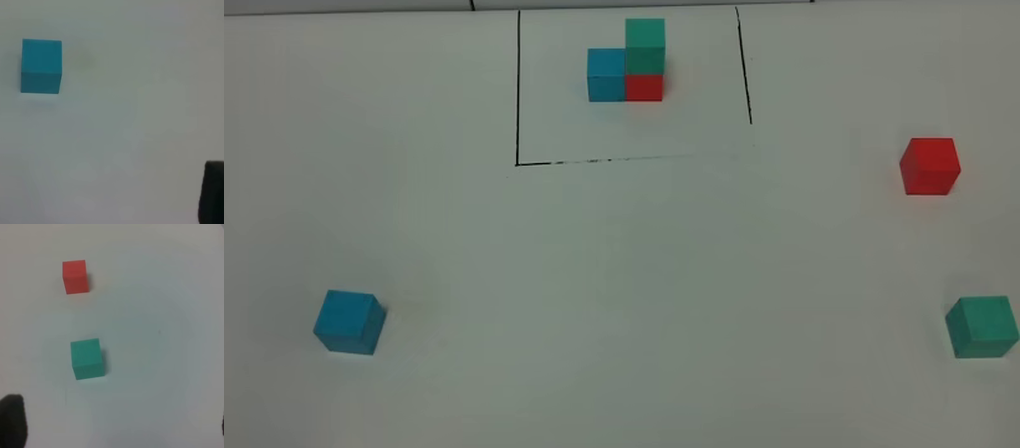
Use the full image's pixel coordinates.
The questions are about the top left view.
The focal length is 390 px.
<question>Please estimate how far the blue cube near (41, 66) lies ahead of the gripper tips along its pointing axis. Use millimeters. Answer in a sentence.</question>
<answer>Projected onto the approach axis, the distance from the fingertips to the blue cube near (41, 66) comes to 237 mm.</answer>
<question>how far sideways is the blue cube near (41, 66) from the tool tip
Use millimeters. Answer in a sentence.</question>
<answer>The lateral shift required before the jaws line up with the blue cube near (41, 66) is 25 mm left.</answer>
